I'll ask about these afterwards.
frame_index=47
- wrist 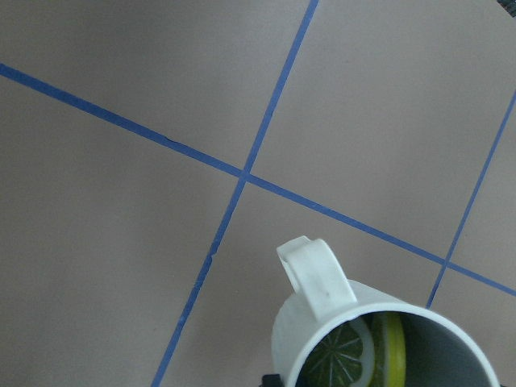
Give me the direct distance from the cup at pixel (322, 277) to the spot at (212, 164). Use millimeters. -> 278 mm
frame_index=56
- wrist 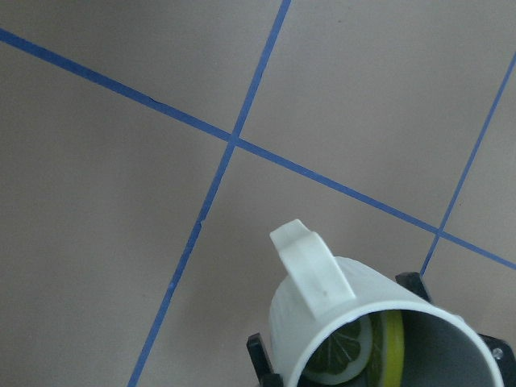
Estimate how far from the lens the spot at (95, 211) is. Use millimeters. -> 389 mm
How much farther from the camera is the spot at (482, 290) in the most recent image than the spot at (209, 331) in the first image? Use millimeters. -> 238 mm
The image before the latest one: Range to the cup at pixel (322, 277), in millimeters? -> 174 mm
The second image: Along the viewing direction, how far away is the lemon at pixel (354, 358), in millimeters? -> 208 mm
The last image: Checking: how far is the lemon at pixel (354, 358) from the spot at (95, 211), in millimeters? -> 297 mm
